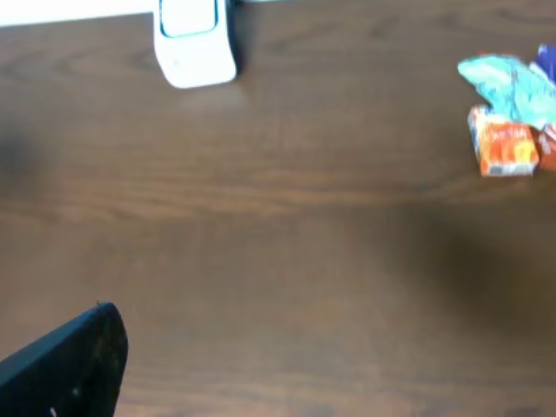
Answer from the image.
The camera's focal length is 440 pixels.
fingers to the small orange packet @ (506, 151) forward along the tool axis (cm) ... 32.6
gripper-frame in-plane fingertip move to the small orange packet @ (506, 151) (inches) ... 6.5 right, 3.5 down
